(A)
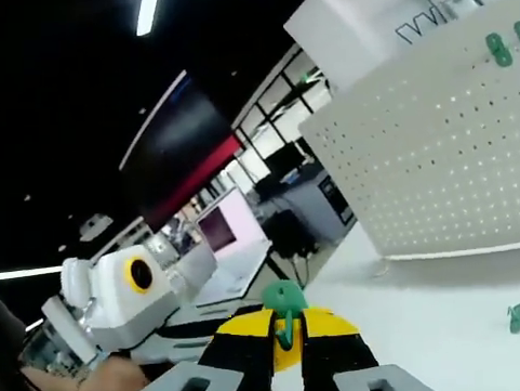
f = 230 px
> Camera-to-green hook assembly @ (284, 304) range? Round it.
11 centimeters
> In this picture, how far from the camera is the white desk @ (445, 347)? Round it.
19 centimeters
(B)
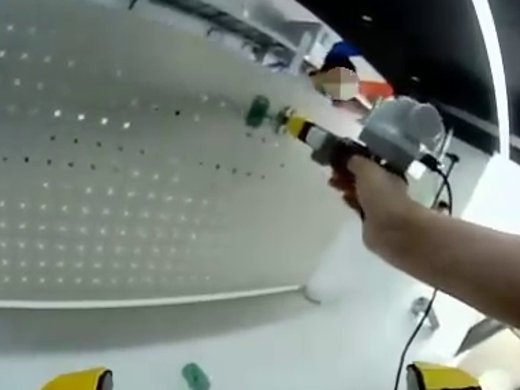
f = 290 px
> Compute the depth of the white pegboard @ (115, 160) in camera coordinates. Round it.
29 centimeters
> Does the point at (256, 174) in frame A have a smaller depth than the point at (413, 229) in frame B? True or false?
false
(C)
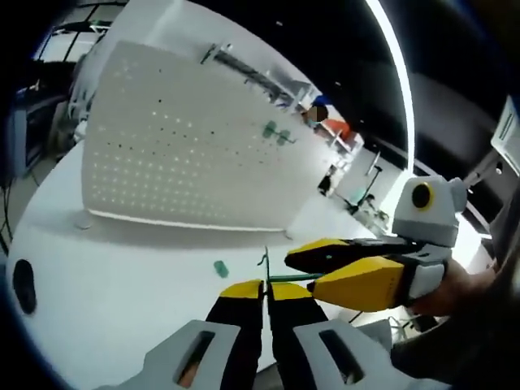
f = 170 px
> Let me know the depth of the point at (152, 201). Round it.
34 centimeters
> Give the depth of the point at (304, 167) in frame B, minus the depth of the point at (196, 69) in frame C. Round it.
23 centimeters
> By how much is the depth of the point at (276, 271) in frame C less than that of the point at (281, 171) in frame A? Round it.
269 centimeters
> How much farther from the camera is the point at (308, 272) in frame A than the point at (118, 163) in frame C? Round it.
221 centimeters
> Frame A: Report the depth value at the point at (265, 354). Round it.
7 centimeters
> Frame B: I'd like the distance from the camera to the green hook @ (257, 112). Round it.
37 centimeters
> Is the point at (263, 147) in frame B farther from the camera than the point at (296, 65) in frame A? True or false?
false
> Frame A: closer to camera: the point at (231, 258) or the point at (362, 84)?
the point at (362, 84)
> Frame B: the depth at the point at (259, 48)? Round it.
291 centimeters
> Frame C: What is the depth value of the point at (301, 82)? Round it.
256 centimeters
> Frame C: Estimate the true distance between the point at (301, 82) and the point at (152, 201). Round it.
321 centimeters
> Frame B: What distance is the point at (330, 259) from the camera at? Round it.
88 centimeters
